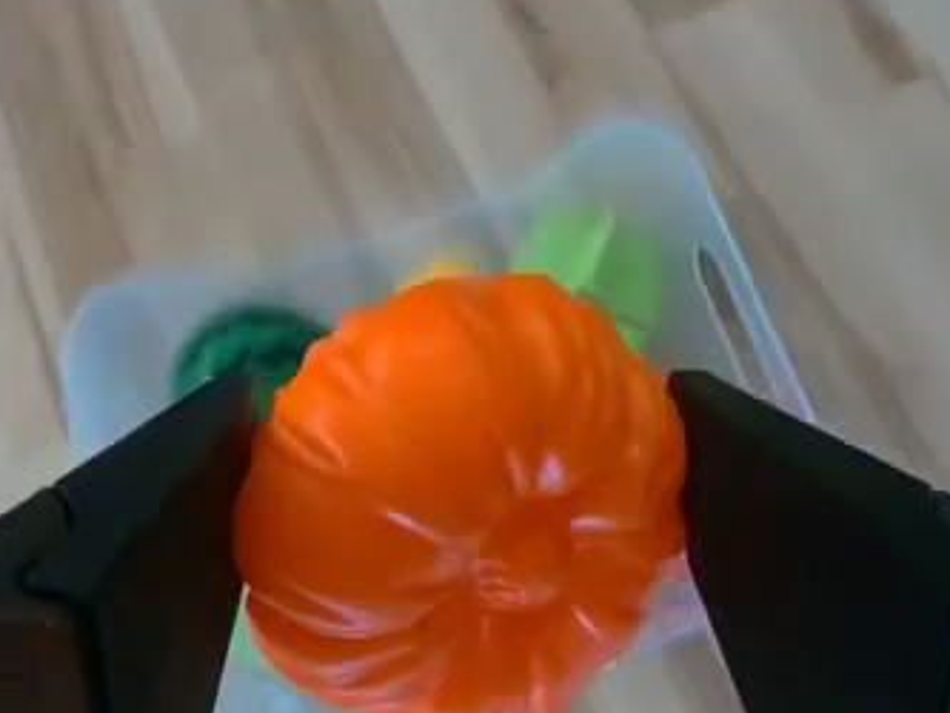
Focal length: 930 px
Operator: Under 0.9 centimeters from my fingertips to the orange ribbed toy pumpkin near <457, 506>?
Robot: No
